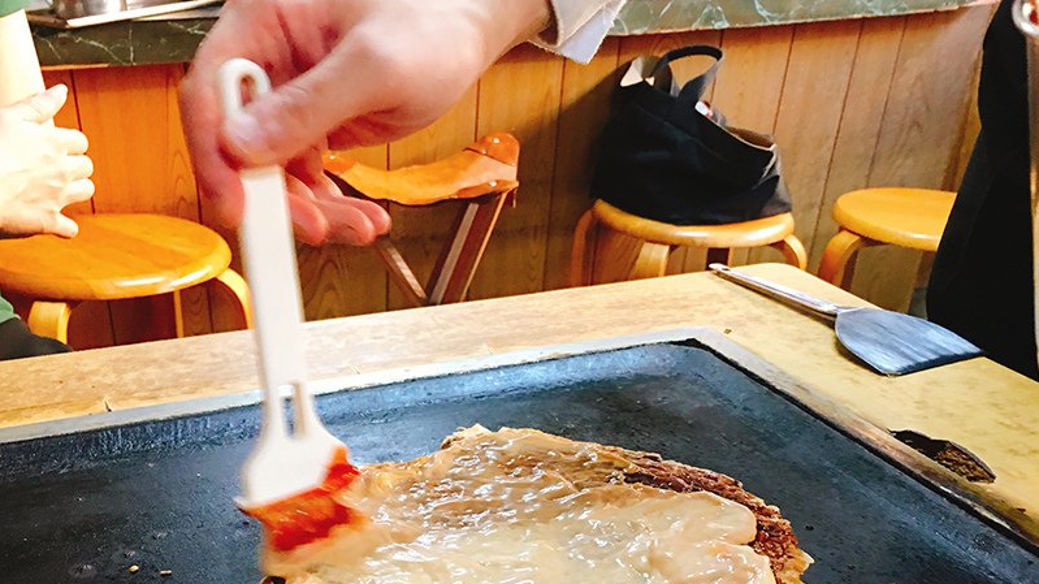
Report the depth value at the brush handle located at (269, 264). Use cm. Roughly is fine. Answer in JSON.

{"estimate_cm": 54}

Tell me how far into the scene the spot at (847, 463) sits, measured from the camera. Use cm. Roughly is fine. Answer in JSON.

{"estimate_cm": 70}

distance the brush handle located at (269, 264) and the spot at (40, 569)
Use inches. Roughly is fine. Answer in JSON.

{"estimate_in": 7}

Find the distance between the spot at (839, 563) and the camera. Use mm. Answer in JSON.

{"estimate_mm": 628}

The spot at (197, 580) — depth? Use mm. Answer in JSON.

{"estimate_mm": 606}

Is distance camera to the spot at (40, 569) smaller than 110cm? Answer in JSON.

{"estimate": true}

